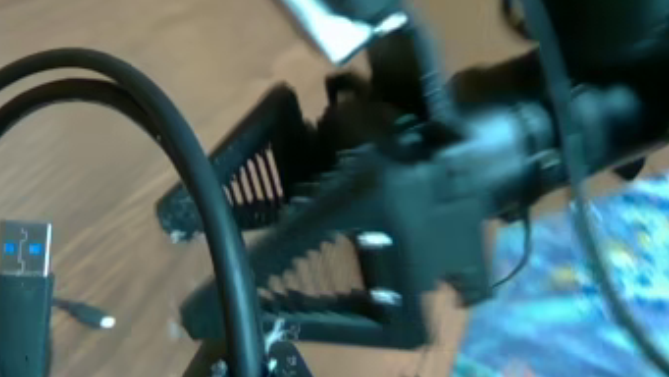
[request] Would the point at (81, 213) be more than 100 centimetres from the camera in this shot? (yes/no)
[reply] No
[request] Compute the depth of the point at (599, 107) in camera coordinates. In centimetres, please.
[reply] 25.2 centimetres
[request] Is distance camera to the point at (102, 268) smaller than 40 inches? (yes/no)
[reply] Yes
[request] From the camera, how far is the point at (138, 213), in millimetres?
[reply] 569 millimetres
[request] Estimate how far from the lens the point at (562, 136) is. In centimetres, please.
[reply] 24.8 centimetres
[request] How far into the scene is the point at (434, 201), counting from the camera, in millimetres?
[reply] 209 millimetres
